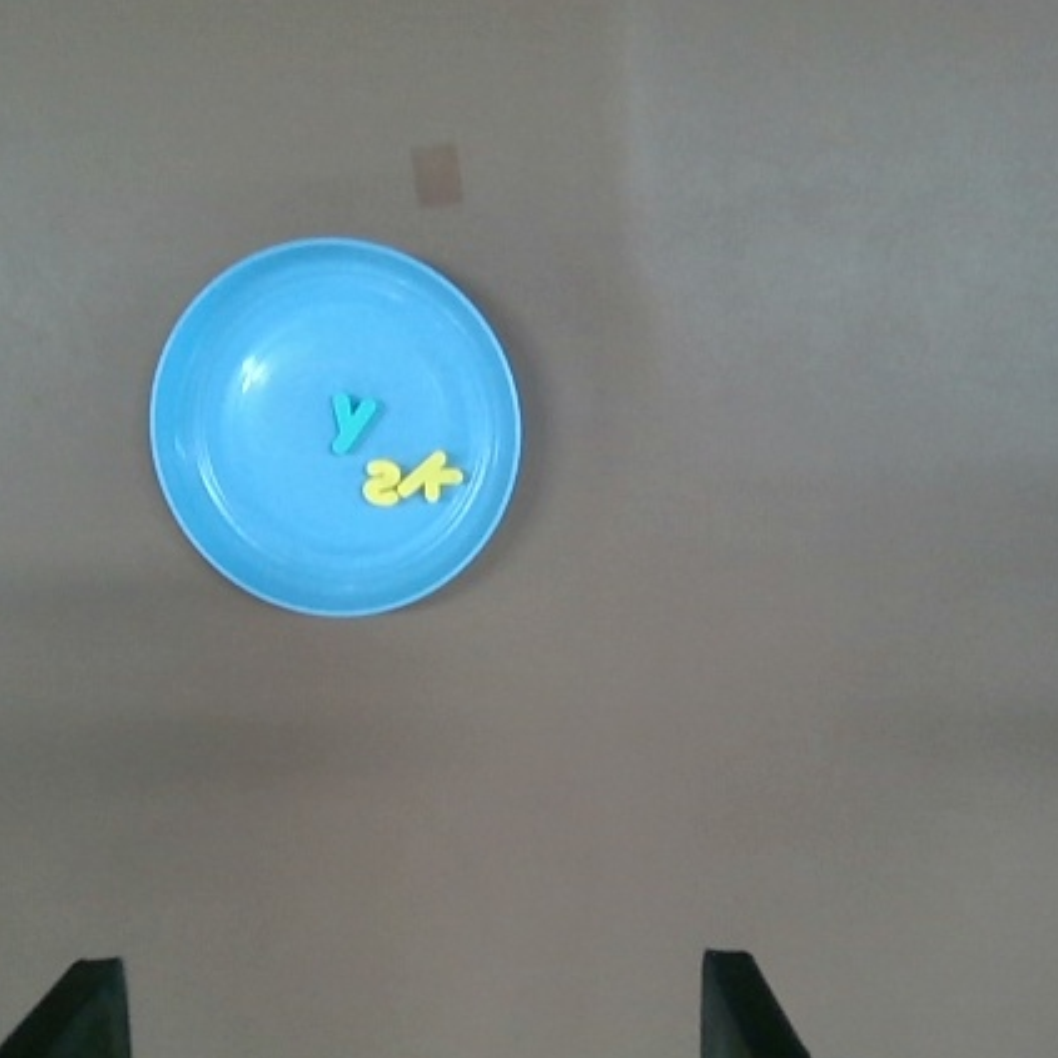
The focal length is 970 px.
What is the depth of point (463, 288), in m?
0.520
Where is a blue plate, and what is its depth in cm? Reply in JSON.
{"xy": [273, 534], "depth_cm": 54.3}
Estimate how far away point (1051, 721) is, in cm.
56.0
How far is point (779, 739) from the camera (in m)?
0.566
